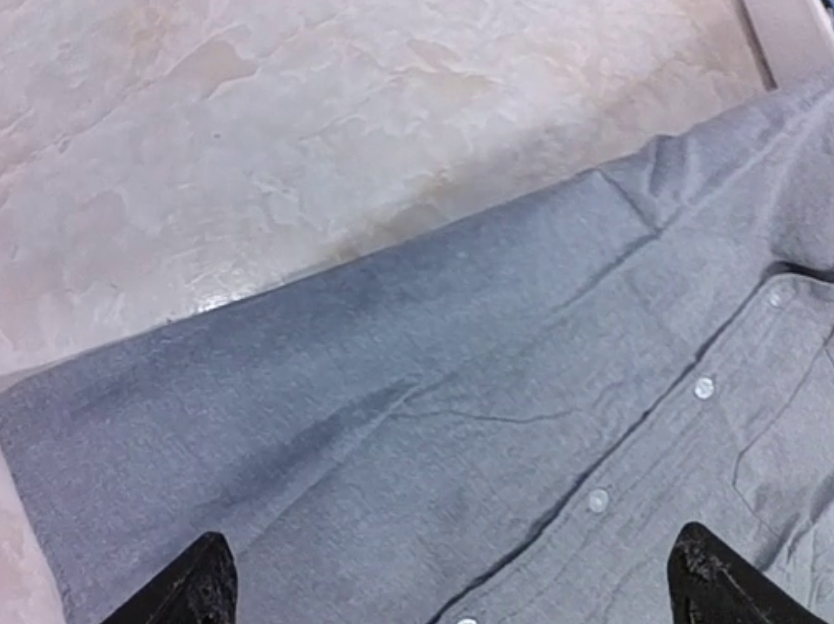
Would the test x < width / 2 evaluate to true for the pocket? no
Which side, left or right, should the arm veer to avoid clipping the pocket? left
